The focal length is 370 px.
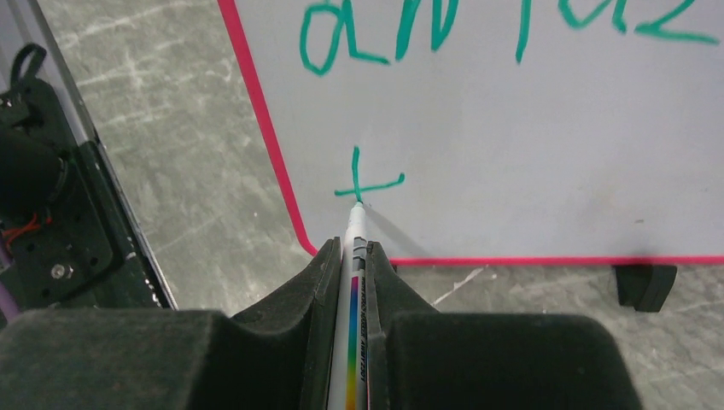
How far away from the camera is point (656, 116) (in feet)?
0.501

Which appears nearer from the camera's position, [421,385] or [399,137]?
[421,385]

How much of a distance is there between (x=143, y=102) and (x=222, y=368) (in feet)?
1.135

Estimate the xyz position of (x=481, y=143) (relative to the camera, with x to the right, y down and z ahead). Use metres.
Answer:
(0.051, -0.027, 0.168)

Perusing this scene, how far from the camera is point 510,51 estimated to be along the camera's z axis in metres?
0.139

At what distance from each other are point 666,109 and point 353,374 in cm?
16.1

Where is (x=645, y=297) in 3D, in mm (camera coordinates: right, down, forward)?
(155, 53, 204)

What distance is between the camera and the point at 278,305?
0.083m

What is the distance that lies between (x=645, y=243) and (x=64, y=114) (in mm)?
446

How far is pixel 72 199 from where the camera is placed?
0.285 meters

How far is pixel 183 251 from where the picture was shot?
0.273 metres

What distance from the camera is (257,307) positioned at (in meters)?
0.083

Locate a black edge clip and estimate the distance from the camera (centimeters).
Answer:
[645, 284], 20.4 centimeters

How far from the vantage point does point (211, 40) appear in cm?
32.5

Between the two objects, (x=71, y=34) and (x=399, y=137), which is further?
(x=71, y=34)

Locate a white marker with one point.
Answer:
[352,291]

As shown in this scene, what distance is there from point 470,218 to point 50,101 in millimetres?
365

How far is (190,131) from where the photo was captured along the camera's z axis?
30.1cm

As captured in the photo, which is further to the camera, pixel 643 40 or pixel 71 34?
pixel 71 34
